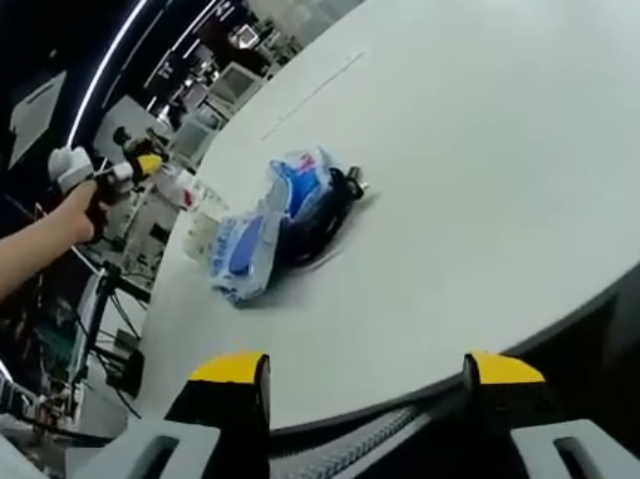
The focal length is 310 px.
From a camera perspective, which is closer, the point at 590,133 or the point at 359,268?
the point at 590,133

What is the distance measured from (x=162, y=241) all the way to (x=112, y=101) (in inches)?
129.20

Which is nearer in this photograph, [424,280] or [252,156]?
[424,280]

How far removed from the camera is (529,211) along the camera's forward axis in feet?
0.532

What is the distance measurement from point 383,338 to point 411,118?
22.7cm

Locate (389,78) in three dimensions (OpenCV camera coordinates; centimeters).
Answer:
(9.3, -22.6, 39.0)

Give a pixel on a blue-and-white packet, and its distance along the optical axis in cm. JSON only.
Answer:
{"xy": [268, 229], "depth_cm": 27.9}

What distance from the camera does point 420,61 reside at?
35.6 cm

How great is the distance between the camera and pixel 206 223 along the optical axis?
0.455 metres

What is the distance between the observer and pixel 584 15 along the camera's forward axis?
174mm

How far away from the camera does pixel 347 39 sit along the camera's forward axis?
67.8 cm

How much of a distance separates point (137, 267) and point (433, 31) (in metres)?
5.142

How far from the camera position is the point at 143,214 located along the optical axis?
4.356 metres

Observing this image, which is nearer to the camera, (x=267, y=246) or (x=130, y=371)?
(x=267, y=246)

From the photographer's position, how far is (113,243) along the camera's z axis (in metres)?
4.569

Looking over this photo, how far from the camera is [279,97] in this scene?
79.5 cm

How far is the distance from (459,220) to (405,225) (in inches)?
1.81

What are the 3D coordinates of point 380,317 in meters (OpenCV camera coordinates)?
(0.041, 0.054, 0.210)
